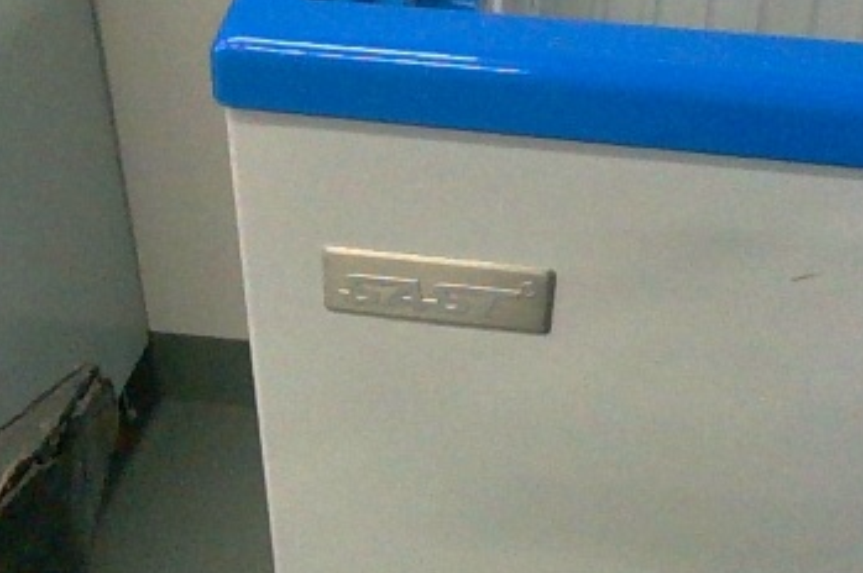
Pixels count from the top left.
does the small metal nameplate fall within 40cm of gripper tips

yep

